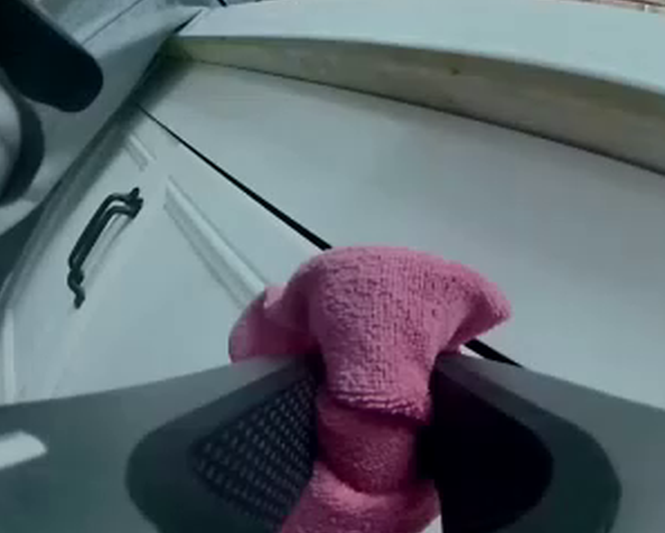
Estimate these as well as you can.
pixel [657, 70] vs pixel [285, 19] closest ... pixel [657, 70]
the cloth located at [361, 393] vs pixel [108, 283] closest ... cloth located at [361, 393]
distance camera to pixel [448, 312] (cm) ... 10.1
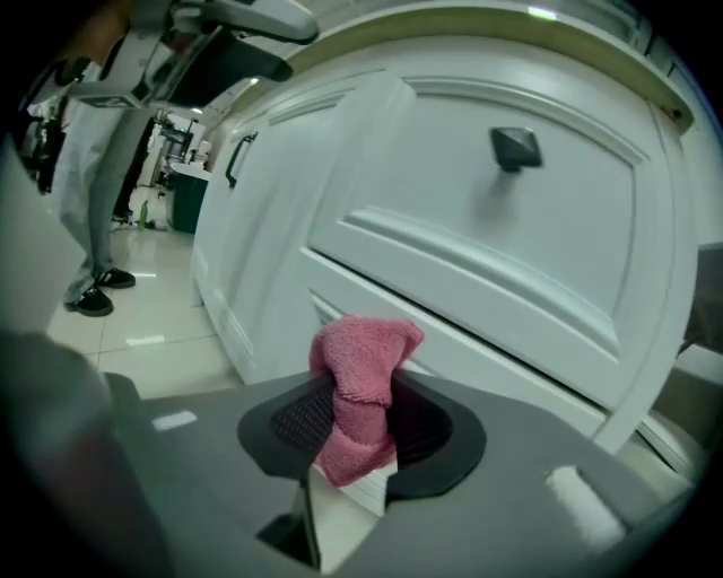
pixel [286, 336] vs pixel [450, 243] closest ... pixel [450, 243]
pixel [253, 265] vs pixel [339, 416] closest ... pixel [339, 416]
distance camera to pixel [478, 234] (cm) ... 9.3
